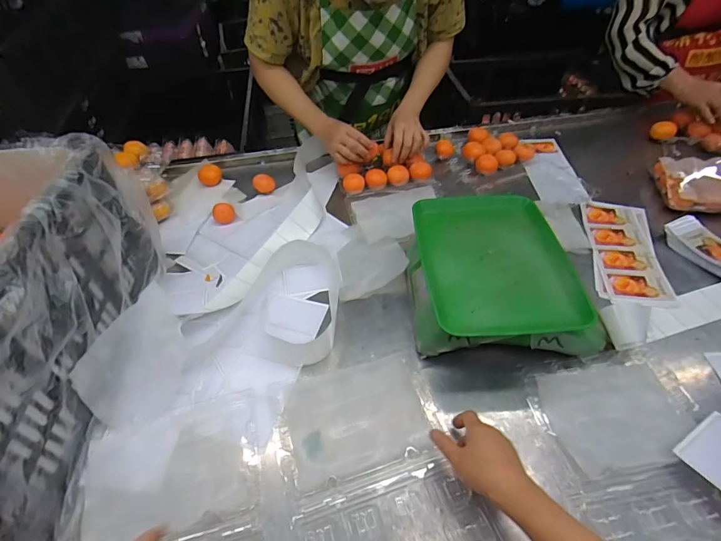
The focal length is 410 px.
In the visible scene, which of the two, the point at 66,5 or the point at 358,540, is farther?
the point at 66,5

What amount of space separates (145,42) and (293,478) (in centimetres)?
163.5

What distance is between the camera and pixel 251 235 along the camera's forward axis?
0.870 m

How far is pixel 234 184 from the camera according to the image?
1.015 m

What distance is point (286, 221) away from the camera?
0.855 meters

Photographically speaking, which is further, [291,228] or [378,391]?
[291,228]

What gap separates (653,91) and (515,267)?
2.782 feet

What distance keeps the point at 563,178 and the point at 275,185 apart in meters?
0.687

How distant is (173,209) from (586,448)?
0.911m

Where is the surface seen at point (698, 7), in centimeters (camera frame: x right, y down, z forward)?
(85.2, -66.3, 102.1)

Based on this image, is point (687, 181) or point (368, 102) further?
point (368, 102)

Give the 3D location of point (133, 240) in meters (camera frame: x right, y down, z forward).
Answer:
(-0.403, -0.053, 0.720)

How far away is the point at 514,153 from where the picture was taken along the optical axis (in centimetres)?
100.1

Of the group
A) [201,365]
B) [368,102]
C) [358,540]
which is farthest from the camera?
[368,102]

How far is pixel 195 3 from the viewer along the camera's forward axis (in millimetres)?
1686

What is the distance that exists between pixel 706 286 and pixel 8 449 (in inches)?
42.71

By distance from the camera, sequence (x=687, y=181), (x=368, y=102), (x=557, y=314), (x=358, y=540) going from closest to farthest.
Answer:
(x=358, y=540)
(x=557, y=314)
(x=687, y=181)
(x=368, y=102)

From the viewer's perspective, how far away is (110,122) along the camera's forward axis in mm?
1226

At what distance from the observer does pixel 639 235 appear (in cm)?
82.7

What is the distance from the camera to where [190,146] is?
1275mm

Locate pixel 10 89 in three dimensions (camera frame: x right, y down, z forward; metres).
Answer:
(-0.787, -0.407, 0.913)

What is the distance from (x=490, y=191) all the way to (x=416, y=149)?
0.654ft

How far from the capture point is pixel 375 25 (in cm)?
88.6
